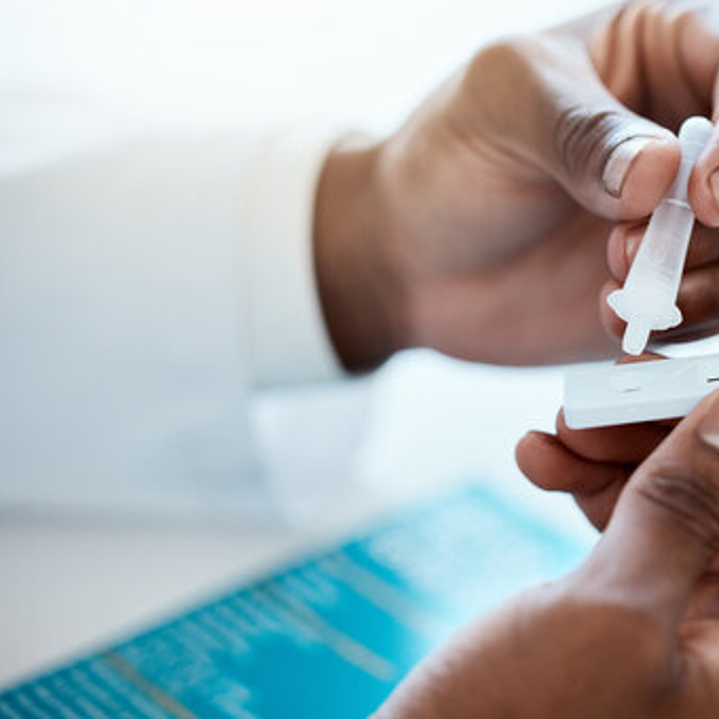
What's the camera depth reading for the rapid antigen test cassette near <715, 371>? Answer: around 33.2cm
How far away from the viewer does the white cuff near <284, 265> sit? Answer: around 43.6cm
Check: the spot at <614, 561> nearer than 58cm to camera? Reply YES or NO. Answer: YES
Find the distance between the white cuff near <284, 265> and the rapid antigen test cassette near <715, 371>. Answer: around 15.0cm
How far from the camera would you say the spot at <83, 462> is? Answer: around 43.3cm
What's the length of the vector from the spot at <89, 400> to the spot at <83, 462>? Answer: around 1.7cm
